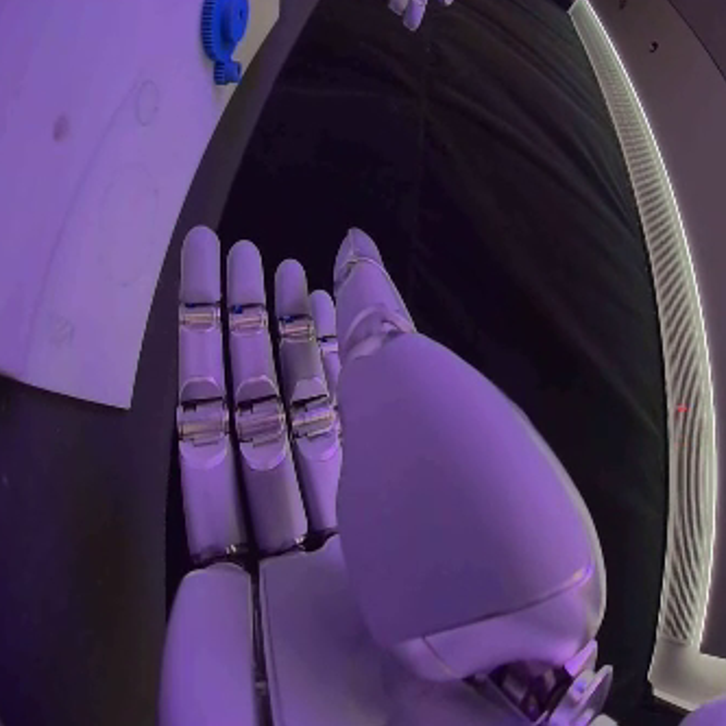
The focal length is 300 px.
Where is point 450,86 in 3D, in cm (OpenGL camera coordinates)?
(27.6, 77.0, -81.4)

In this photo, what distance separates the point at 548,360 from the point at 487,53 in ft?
3.62

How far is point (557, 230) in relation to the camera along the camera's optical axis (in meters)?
0.82

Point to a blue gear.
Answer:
(223,22)

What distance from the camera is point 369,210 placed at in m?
0.66

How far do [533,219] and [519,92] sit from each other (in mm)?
580

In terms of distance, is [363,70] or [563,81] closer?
[363,70]

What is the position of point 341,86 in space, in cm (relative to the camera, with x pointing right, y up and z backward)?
(-8.3, 62.5, -70.0)

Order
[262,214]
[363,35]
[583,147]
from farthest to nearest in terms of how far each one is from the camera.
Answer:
[583,147] → [363,35] → [262,214]

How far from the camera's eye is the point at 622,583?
0.67m

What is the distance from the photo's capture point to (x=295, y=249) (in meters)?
0.60

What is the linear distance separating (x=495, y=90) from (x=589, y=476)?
3.850ft

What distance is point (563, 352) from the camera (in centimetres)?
73.8

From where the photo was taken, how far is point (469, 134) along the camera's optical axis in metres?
0.79

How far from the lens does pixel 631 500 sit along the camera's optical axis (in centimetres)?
72.3

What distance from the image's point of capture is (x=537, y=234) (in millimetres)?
788

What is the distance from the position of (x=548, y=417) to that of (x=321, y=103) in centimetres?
91.9

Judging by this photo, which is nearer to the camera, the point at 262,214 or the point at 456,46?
the point at 262,214
